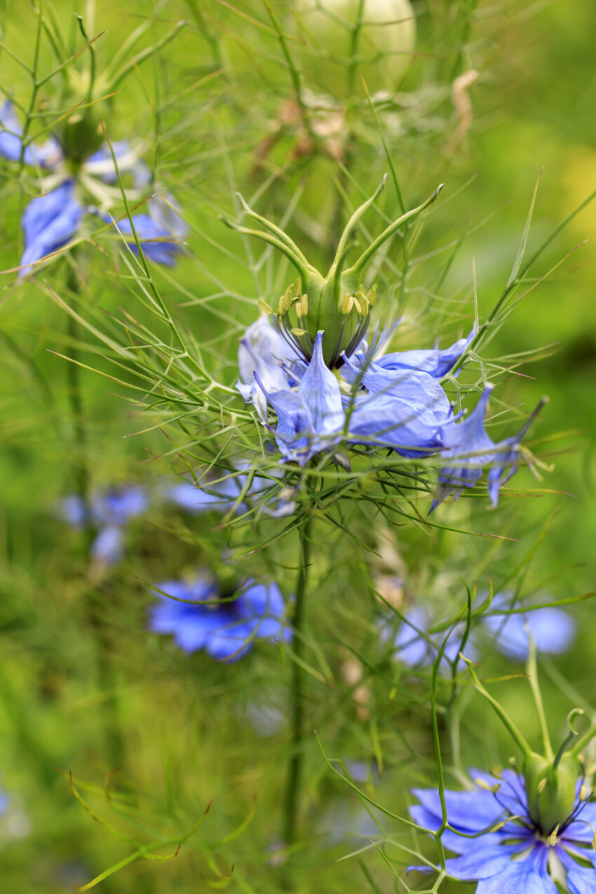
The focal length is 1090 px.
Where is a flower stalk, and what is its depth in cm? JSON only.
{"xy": [296, 690], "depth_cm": 20.6}
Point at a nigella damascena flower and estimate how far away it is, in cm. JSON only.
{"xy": [357, 376], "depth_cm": 16.6}
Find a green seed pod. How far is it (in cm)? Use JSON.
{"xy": [550, 789], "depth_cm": 17.7}
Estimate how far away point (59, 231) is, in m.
0.209
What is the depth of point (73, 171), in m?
0.222
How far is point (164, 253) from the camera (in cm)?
22.3
